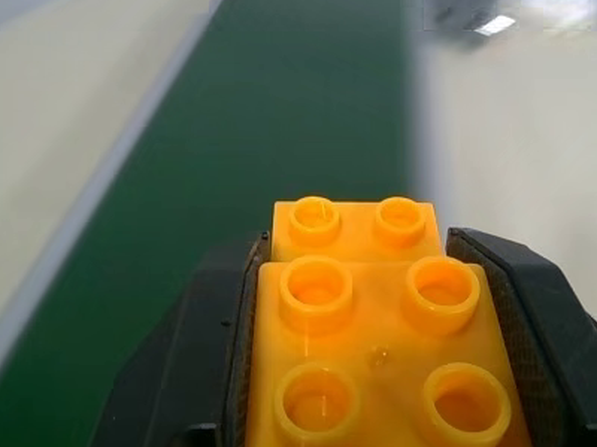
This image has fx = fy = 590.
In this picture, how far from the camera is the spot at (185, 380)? Roughly 6.4 centimetres from the viewpoint.
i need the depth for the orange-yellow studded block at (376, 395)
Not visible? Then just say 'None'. Depth: 6.9 centimetres.
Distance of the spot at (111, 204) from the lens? The depth is 14.9 centimetres.
